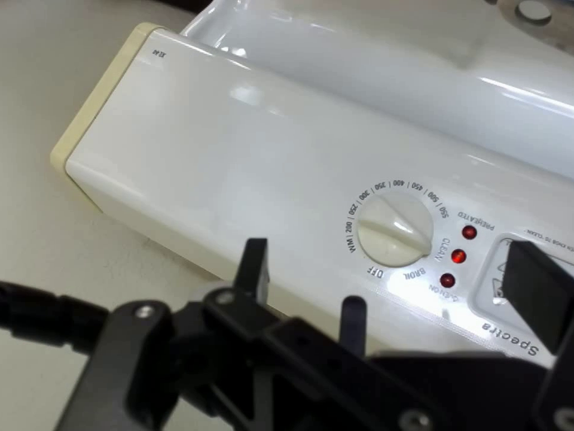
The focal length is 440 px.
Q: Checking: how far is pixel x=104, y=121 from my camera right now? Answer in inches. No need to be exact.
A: 15
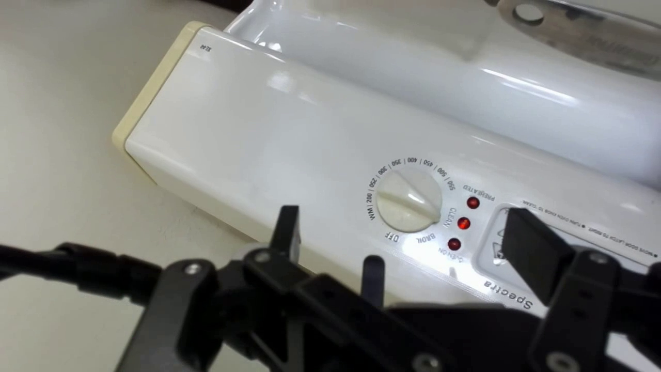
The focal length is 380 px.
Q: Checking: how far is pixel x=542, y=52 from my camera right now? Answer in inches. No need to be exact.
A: 15
